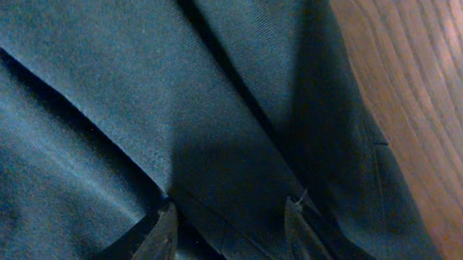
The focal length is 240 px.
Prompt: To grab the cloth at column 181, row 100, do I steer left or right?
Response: Left

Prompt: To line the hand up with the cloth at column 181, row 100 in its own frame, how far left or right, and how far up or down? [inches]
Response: Left by 0.7 inches, then up by 1.8 inches

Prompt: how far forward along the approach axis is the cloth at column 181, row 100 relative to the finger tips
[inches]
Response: Roughly 0.3 inches

